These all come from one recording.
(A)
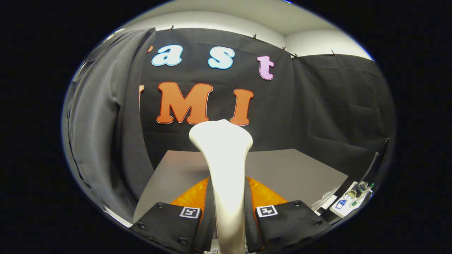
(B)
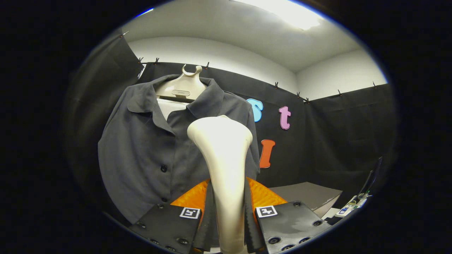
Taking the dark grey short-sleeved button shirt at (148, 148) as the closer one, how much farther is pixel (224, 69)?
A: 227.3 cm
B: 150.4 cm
B: 150.4 cm
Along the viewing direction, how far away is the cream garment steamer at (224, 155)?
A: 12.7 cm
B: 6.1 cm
A: 12.7 cm
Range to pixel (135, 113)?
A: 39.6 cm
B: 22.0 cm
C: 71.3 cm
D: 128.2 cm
B: 22.0 cm
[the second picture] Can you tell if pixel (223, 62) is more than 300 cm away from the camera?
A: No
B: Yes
A: No
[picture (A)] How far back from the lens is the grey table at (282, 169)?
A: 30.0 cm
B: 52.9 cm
A: 30.0 cm
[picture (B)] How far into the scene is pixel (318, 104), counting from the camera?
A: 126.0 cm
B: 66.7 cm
A: 126.0 cm
